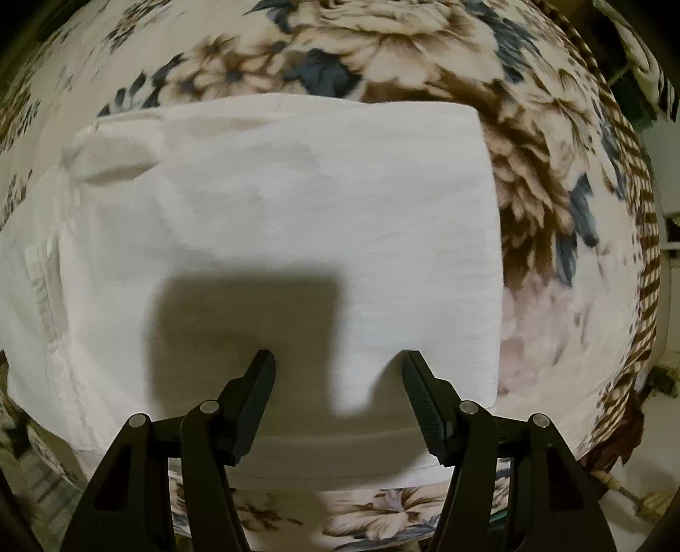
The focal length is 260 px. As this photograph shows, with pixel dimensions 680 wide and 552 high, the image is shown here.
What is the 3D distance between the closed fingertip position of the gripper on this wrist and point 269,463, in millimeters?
83

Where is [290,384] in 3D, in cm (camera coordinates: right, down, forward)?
(-2.4, 4.9, 12.6)

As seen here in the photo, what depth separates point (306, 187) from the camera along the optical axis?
0.372ft

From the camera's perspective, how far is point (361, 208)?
0.379 ft

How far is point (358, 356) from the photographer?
0.124 meters

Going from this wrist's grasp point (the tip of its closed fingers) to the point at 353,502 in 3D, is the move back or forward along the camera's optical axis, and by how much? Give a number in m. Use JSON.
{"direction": "forward", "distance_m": 0.050}

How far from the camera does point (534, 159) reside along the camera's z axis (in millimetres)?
128

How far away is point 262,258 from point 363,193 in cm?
5.6

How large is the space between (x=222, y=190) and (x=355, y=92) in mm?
96

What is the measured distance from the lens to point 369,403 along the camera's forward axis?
126 millimetres

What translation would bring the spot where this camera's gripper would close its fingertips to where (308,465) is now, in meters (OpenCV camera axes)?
(-0.018, 0.069, 0.000)

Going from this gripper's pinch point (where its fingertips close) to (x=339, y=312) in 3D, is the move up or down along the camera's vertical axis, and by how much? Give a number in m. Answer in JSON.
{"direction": "up", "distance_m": 0.025}

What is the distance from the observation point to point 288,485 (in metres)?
0.131

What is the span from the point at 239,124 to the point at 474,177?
130 mm

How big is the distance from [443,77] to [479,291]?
14.2 centimetres

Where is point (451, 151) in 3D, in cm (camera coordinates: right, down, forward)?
(5.8, -6.9, 11.1)

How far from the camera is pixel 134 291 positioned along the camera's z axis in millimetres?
121

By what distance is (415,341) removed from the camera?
0.403 ft

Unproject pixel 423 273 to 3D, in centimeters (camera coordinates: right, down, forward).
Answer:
(4.0, -0.7, 11.8)

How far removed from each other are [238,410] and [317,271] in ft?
0.228

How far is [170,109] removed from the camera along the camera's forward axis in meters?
0.114

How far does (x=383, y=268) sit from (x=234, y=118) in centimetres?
11.8
